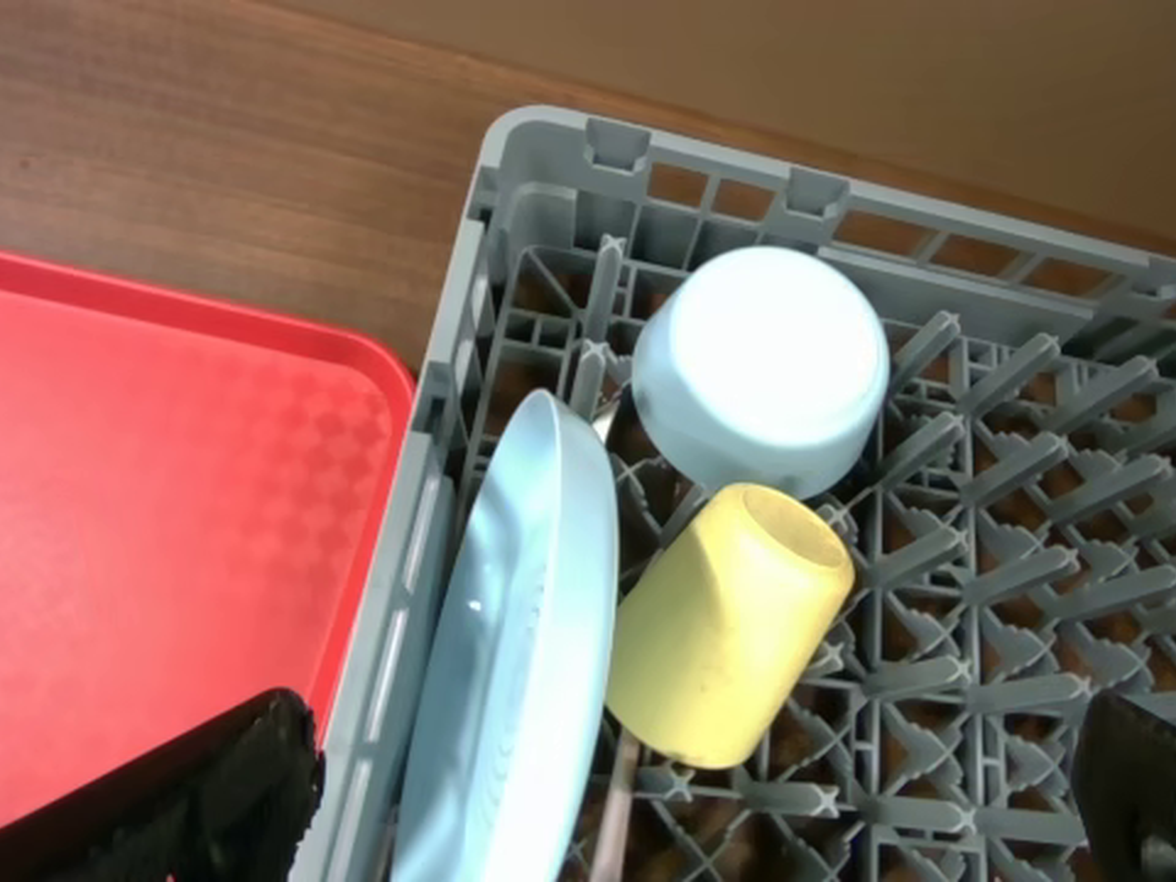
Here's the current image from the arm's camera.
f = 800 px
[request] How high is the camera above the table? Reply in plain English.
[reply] It's 0.376 m up.
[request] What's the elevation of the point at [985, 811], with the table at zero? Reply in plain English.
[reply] Its height is 0.020 m.
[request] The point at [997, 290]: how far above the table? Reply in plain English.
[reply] It's 0.058 m up.
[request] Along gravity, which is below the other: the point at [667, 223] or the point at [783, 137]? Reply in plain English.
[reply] The point at [783, 137] is lower.
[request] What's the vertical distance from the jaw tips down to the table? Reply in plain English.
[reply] The drop is 0.277 m.
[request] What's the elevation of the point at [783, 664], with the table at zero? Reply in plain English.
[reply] Its height is 0.108 m.
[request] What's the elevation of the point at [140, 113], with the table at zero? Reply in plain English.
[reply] It's 0.000 m up.
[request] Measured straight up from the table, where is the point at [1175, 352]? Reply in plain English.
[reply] It's 0.043 m up.
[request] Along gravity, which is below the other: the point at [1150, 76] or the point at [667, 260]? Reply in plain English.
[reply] The point at [667, 260] is lower.
